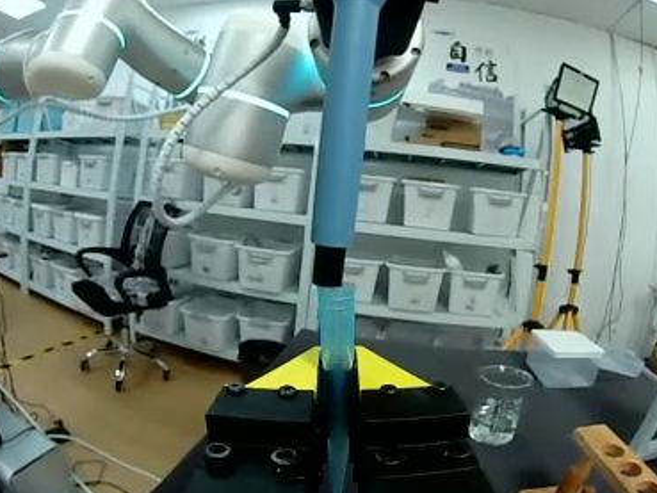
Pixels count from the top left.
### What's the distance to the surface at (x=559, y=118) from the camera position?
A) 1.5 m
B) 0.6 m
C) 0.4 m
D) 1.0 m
A

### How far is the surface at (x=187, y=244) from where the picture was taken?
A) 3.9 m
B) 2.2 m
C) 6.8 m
B

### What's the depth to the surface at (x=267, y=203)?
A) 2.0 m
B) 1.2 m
A

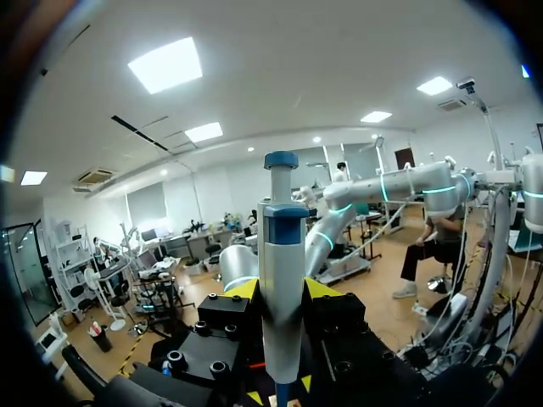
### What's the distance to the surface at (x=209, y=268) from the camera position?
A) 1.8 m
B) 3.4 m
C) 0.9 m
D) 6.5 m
B

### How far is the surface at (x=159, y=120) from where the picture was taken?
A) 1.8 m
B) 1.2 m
A

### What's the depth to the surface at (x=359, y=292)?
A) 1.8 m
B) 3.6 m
A

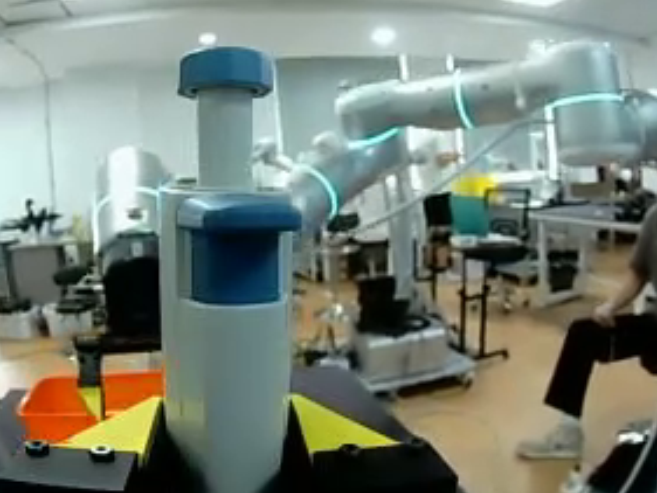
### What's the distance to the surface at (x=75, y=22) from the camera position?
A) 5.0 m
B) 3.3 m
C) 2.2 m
B

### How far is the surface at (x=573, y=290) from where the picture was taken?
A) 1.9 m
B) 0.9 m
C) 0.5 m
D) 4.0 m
D

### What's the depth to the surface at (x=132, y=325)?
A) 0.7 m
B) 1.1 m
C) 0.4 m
C

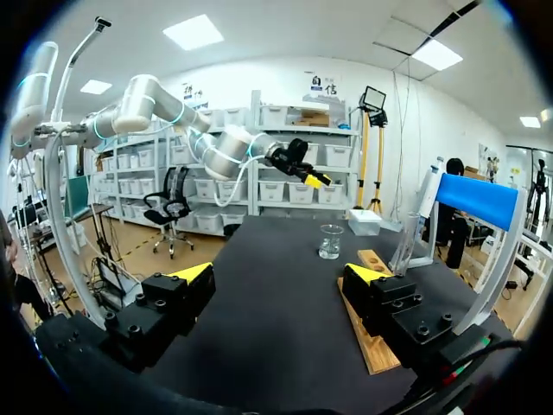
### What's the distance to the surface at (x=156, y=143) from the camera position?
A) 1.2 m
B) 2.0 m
B

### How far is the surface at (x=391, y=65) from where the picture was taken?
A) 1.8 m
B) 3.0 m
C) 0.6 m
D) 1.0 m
A

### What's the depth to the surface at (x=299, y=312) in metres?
0.3 m

